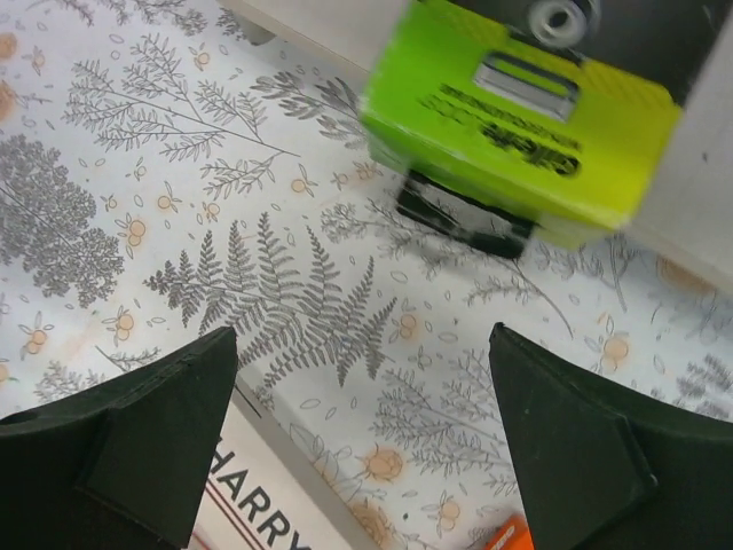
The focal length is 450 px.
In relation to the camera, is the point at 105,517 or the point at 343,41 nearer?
the point at 105,517

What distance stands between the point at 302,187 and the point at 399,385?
132 mm

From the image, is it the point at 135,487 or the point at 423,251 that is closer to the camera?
the point at 135,487

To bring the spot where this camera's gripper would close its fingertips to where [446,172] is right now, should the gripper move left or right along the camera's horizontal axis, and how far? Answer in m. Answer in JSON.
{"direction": "right", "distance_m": 0.030}

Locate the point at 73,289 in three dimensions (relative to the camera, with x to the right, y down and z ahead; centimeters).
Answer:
(-18.9, 0.6, 28.8)

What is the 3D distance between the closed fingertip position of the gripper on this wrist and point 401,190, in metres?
0.061

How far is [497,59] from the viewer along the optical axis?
15.2 centimetres

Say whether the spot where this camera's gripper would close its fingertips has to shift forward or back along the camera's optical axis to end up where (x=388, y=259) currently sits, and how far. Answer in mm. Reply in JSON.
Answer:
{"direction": "forward", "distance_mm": 119}

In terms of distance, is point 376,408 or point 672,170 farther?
point 376,408

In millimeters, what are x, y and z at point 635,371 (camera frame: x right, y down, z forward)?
(150, 51, 249)

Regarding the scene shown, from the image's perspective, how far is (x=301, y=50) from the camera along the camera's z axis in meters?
0.282

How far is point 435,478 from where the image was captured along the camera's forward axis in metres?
0.257

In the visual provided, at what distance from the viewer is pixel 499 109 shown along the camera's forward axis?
15.1cm

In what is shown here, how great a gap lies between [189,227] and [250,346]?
0.085 meters

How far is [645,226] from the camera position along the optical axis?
0.628 ft

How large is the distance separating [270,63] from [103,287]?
0.178m

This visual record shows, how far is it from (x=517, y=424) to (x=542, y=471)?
0.019 metres

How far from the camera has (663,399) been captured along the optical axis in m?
0.246

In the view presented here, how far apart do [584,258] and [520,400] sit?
6.53 inches

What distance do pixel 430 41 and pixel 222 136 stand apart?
0.566 feet

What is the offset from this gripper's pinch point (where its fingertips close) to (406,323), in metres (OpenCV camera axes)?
(0.024, 0.006, 0.115)

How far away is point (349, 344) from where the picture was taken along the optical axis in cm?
26.7

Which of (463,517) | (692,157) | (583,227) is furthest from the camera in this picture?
(463,517)

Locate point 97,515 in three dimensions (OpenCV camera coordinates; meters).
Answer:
(-0.044, 0.038, 0.073)

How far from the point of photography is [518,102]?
15.0cm

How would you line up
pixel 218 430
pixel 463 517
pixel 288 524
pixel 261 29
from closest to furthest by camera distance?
1. pixel 218 430
2. pixel 288 524
3. pixel 463 517
4. pixel 261 29

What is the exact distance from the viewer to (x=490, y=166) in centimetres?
14.9
